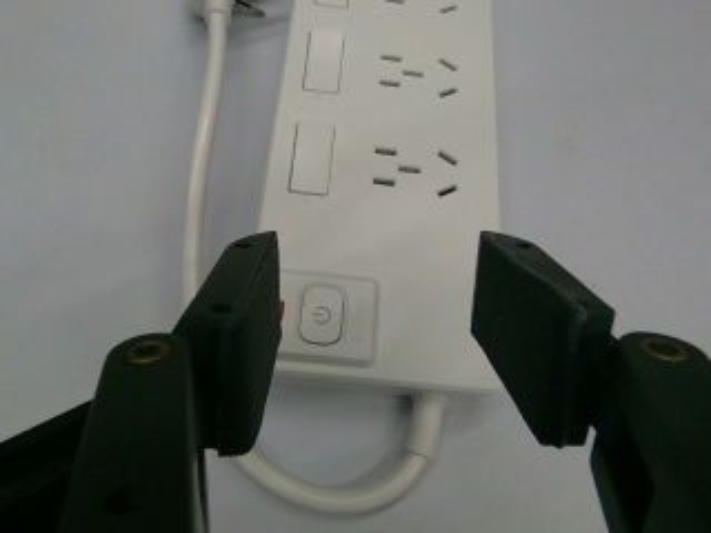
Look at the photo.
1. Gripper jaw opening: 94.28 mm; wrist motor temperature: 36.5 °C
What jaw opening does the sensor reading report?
The reported jaw opening is 94.28 mm.
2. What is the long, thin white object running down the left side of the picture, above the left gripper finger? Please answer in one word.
Cable
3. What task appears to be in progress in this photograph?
Manipulating a power strip
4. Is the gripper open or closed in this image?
The gripper is open.
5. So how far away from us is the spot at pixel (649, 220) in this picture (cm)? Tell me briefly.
20.9 centimeters or so.
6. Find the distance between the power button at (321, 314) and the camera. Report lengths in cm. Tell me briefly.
Around 15.2 centimeters.
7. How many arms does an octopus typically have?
An octopus typically has eight arms.
